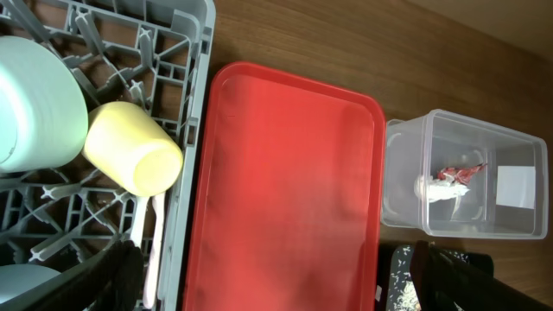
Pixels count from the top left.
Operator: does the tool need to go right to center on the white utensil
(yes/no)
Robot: no
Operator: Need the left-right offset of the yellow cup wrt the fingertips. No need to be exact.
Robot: Maybe 12 cm left.
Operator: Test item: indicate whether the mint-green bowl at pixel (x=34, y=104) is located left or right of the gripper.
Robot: I'm going with left.
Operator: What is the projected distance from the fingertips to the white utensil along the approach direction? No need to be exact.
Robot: Around 16 cm forward.
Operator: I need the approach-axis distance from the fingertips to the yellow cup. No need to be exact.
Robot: Close to 14 cm.
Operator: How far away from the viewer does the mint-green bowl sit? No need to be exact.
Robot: I'd estimate 21 cm.
